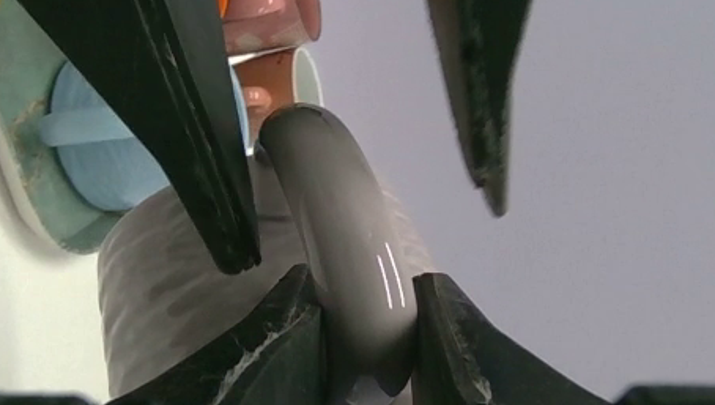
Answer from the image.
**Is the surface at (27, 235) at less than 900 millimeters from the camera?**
yes

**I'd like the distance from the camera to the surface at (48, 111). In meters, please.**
0.400 meters

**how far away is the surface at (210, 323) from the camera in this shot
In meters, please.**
0.147 meters

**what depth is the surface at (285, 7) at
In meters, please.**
0.506 meters

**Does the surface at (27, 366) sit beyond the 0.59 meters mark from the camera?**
no

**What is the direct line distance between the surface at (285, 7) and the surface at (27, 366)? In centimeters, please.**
29.8 centimeters

